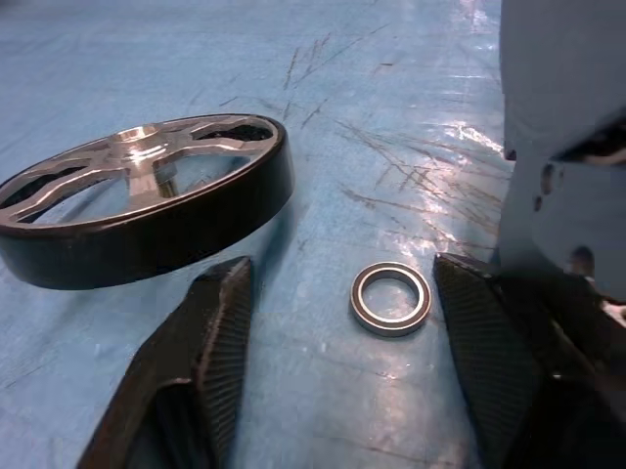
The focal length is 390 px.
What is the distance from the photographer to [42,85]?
0.745 ft

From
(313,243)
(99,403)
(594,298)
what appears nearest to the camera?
(594,298)

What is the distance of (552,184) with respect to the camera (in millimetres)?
62

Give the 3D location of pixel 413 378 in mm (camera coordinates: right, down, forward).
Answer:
(23, 33, 88)

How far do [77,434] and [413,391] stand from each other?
0.078m

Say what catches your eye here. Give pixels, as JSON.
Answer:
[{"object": "small silver bearing ring", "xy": [392, 298]}]

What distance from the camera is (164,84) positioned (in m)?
0.202

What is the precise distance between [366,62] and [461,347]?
0.485 ft

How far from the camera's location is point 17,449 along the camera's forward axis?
0.088 m

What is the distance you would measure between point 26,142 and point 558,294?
8.84 inches

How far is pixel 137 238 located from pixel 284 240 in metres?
0.049

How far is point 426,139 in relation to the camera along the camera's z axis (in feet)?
0.466

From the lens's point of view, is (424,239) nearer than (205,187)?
No

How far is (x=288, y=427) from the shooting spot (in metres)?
0.084

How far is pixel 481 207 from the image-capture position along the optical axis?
11.8 cm

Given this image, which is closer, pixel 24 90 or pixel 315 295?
pixel 315 295

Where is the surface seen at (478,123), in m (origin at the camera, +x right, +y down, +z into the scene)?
(0.063, -0.043, 0.144)

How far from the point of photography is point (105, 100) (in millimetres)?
202
